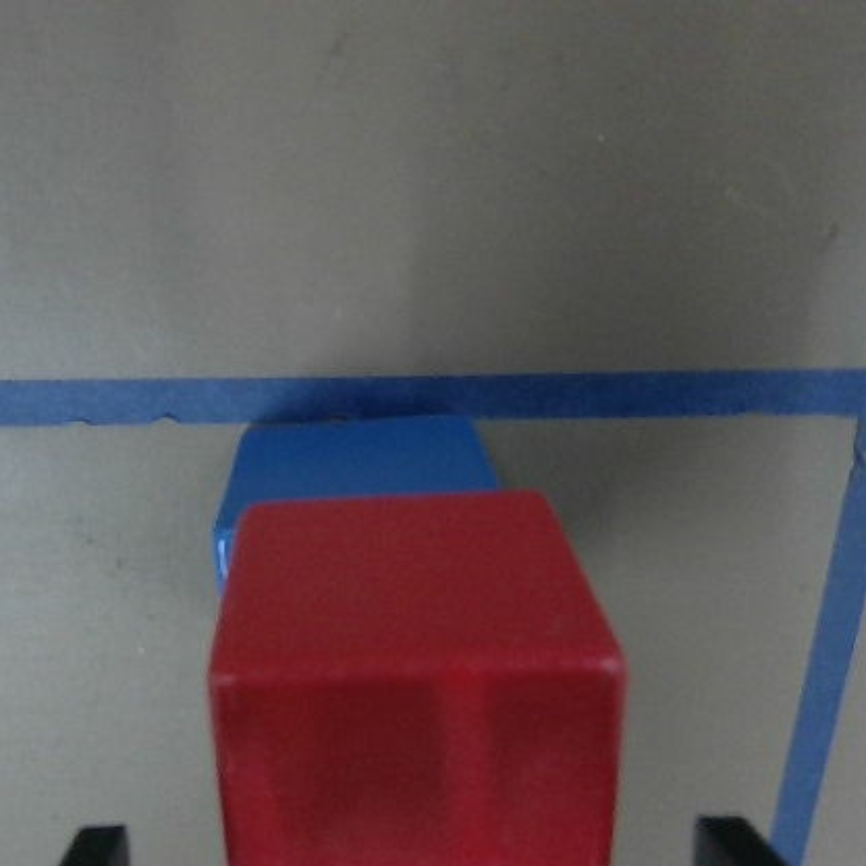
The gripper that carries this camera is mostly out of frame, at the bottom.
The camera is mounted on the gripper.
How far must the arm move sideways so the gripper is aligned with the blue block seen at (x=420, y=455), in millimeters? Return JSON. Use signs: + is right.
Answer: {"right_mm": 4}
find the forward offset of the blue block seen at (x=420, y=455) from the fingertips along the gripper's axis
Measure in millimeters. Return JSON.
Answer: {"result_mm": 27}
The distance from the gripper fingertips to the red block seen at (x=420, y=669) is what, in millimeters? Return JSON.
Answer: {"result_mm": 59}
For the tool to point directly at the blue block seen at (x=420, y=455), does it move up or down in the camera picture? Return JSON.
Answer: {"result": "up"}
